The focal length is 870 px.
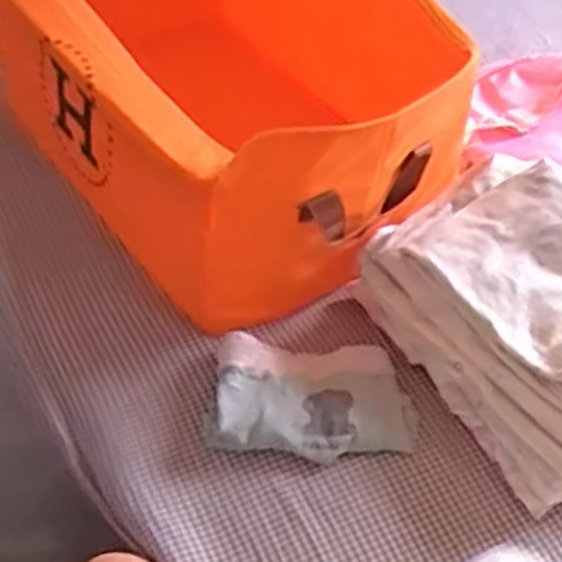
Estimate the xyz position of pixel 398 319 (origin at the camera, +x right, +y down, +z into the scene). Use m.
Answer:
(0.094, 0.031, 0.690)

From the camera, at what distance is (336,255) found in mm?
687

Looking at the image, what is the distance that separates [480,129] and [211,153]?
31.1 cm

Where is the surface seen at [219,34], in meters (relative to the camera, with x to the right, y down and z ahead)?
(-0.067, -0.270, 0.960)

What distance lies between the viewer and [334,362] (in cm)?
67.1

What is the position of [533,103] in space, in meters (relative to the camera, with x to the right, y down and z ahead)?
(0.267, -0.188, 0.902)

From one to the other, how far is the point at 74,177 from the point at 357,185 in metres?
0.30

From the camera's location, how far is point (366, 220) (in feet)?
2.25

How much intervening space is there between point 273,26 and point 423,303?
40.8 cm

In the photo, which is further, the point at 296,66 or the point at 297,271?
the point at 296,66

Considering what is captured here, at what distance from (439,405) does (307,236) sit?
171mm

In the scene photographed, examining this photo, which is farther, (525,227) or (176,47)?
(176,47)

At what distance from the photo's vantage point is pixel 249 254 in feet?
2.18

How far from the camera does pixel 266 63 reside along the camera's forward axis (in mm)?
950

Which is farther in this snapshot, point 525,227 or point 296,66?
point 296,66

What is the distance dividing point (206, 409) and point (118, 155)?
0.721ft

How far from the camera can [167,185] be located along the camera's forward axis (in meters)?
0.66

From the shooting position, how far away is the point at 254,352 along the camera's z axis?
0.67 metres

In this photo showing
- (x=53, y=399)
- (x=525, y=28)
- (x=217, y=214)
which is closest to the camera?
(x=217, y=214)

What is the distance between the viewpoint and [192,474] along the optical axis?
0.63 m

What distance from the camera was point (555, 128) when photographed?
85.9 cm

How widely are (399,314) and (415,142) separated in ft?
0.44

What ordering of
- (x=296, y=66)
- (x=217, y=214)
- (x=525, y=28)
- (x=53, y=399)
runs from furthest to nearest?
(x=525, y=28) > (x=296, y=66) > (x=53, y=399) > (x=217, y=214)
